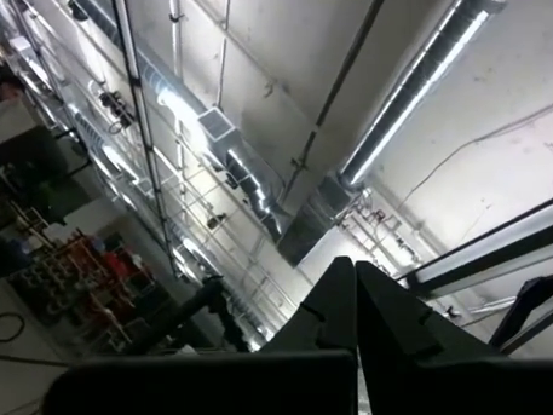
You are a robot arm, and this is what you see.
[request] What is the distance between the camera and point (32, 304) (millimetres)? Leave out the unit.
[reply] 4224
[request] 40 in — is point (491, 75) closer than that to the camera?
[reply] no
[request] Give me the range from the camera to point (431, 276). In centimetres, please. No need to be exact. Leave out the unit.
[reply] 217
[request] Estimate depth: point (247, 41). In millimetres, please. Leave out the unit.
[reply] 2860
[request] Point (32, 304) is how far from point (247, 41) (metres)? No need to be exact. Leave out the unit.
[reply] 3.40
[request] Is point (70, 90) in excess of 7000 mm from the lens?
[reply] no
